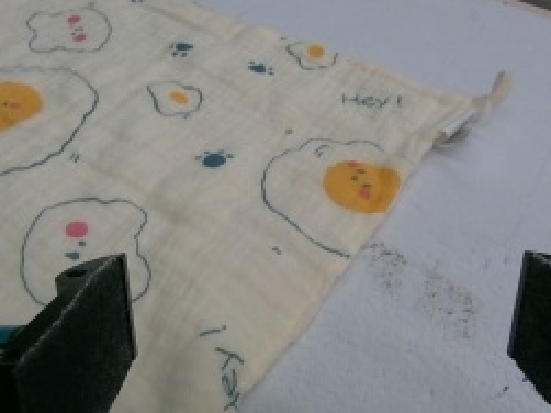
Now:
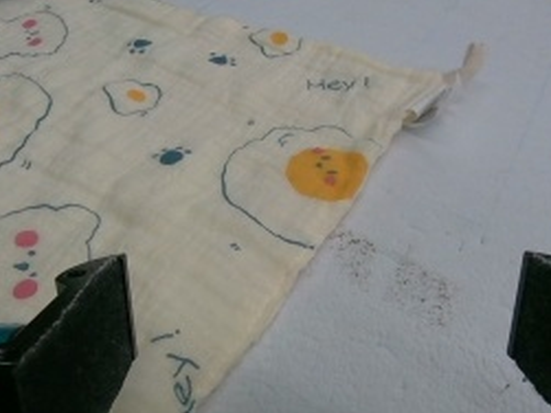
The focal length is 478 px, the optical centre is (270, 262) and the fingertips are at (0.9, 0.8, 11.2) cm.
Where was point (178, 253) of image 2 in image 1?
[224, 253]
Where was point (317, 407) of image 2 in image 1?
[351, 406]
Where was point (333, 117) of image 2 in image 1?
[367, 132]
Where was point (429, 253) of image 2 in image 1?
[456, 269]
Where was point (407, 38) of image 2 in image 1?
[438, 60]
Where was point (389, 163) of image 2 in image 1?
[419, 181]
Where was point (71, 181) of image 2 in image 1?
[118, 177]
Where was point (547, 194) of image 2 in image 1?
out of view
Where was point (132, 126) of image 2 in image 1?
[176, 127]
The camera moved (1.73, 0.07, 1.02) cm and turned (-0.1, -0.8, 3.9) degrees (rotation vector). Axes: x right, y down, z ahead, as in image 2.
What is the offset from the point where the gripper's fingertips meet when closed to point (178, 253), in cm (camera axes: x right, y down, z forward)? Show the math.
Same point in image 1: (224, 253)
Lens distortion: small
With the camera's turn undone = (224, 253) rotated by (0.1, 0.8, -3.9) degrees = (230, 255)
Disparity in x = 230 - 178 = 52 px
Pixels from centre = 230 - 270 = -40 px
Depth = (focal length · move right - pixels from centre · move ahead) / disparity = (478 · 1.73 - (-40) · 1.02) / 52 = (826.94 - (-40.8)) / 52 = 867.74 / 52 = 16.7 cm
Right of the camera = (x - centre x) · depth / focal length = (178 - 270) · 16.7 / 478 = -3.2 cm
Down from the camera = (y - centre y) · depth / focal length = (253 - 262) · 16.7 / 478 = -0.3 cm
Offset = (right, down, depth) - fingertips = (-3.2, -0.3, 16.7) - (0.9, 0.8, 11.2) = (-4.1, -1.1, 5.5) cm
Would closing now pinch that exact spot? no
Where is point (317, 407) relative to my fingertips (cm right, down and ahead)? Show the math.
Same point in image 1: (351, 406)
Lens distortion: small
With the camera's turn undone = (351, 406) rotated by (0.1, 0.8, -3.9) degrees = (367, 399)
Disparity in x = 367 - 317 = 50 px
Pixels from centre = 367 - 270 = 97 px
Depth = (focal length · move right - pixels from centre · move ahead) / disparity = (478 · 1.73 - 97 · 1.02) / 50 = (826.94 - 98.94) / 50 = 728 / 50 = 14.6 cm
Right of the camera = (x - centre x) · depth / focal length = (317 - 270) · 14.6 / 478 = 1.4 cm
Down from the camera = (y - centre y) · depth / focal length = (407 - 262) · 14.6 / 478 = 4.4 cm
Offset = (right, down, depth) - fingertips = (1.4, 4.4, 14.6) - (0.9, 0.8, 11.2) = (0.5, 3.6, 3.4) cm
Would closing now pinch that exact spot? no
